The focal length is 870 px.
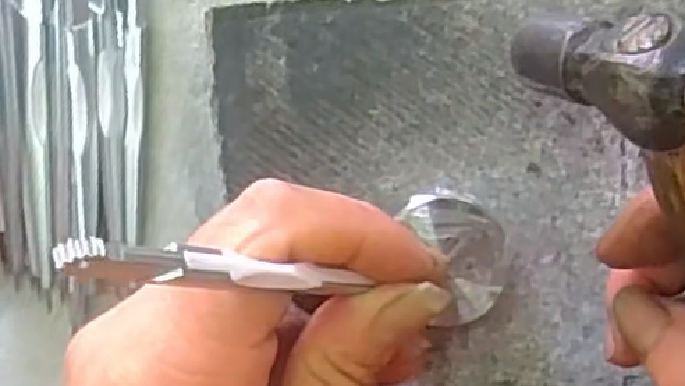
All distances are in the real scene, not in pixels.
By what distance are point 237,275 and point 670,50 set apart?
0.289ft

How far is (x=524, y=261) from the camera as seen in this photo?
0.798 ft

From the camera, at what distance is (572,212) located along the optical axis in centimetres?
24.1

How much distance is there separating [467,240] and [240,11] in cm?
8.7

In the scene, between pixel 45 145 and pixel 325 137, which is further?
pixel 45 145

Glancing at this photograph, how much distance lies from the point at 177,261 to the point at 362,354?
62 mm

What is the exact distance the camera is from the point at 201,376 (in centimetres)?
16.8

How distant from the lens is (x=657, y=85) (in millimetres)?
153

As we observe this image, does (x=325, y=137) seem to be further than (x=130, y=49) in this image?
No

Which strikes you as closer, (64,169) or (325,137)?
(325,137)

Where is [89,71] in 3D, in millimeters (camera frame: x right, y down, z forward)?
(-78, -38, 288)

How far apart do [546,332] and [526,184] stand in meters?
0.04

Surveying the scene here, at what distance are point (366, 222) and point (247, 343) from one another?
0.03 m

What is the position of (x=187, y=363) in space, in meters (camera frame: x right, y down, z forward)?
(-0.028, 0.031, 0.168)

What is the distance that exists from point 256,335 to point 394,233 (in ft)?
0.12

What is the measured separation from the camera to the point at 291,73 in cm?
24.1

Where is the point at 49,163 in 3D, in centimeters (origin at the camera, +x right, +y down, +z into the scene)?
(-9.1, -1.0, 29.2)

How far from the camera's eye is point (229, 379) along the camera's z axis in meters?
0.17

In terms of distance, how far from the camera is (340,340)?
19.4 centimetres

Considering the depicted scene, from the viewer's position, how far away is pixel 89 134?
290 millimetres

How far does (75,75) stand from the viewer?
28.7cm
